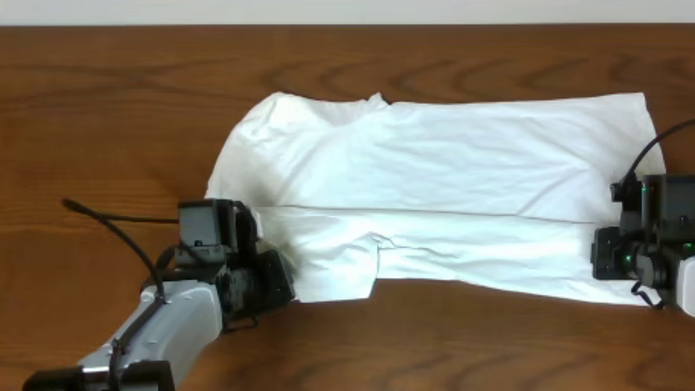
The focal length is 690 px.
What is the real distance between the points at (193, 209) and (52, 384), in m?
0.293
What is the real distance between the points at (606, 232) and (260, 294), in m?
0.424
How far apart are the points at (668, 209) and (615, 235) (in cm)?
12.6
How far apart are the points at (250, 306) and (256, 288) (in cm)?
2.2
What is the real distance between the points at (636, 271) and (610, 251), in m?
0.051
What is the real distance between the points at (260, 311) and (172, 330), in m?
0.288
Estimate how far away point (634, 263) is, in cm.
81.1
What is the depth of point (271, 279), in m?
0.831
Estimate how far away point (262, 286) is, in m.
0.817
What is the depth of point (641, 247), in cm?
80.9
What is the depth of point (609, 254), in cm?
85.9
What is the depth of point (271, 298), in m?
0.832
